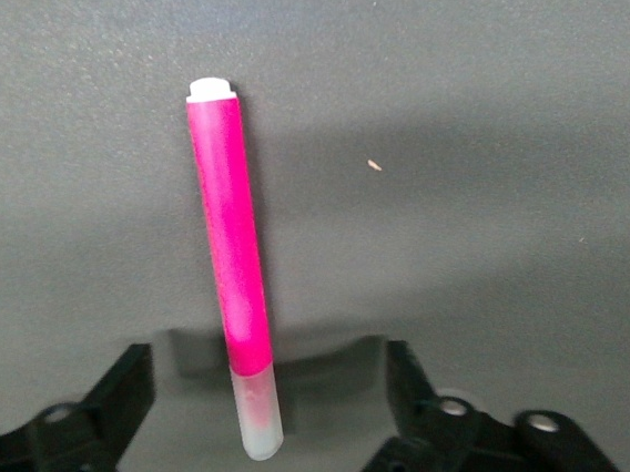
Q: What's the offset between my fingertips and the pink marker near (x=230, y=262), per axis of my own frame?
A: 0.012 metres left, 0.047 metres up and 0.019 metres back to reach the pink marker near (x=230, y=262).
